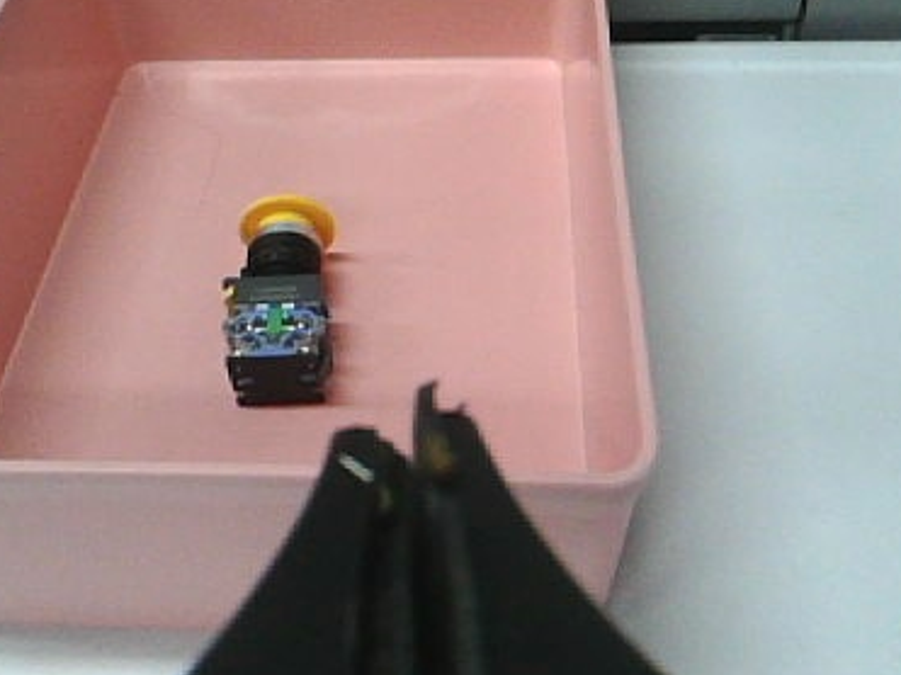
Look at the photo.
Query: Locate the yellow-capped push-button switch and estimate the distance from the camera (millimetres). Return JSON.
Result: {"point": [282, 304], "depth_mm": 435}
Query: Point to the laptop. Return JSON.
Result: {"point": null}
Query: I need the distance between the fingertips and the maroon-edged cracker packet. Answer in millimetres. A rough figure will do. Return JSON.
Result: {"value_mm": null}
